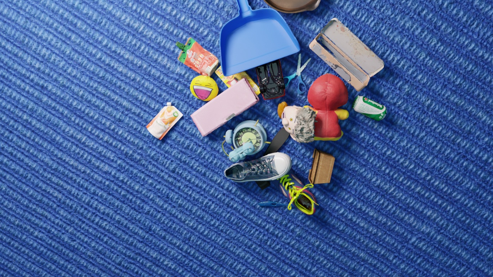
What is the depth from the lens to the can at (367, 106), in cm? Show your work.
Edge pixels: (353, 101), (385, 116)
Actual span parallel to the image plane ≈ 11.0 cm
Span in pixels = √((385 - 353)² + (116 - 101)²) = 35 px
Focal length ≈ 350 px
Distance = focal length × actual span / span in pixels = 350 × 11.0 / 35 = 110.0 cm
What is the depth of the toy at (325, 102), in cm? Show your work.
Edge pixels: (327, 73), (330, 140)
Actual span parallel to the image plane ≈ 21.3 cm
Span in pixels = √((330 - 327)² + (140 - 73)²) = 67 px
Distance = focal length × actual span / span in pixels = 350 × 21.3 / 67 = 111.3 cm
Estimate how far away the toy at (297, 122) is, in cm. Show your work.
Edge pixels: (297, 105), (297, 142)
Actual span parallel to the image plane ≈ 11.4 cm
Span in pixels = 142 - 105 = 37 px
Distance = focal length × actual span / span in pixels = 350 × 11.4 / 37 = 107.8 cm
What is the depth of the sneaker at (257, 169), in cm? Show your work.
Edge pixels: (226, 177), (291, 159)
Actual span parallel to the image plane ≈ 22.1 cm
Span in pixels = √((291 - 226)² + (177 - 159)²) = 67 px
Distance = focal length × actual span / span in pixels = 350 × 22.1 / 67 = 115.4 cm
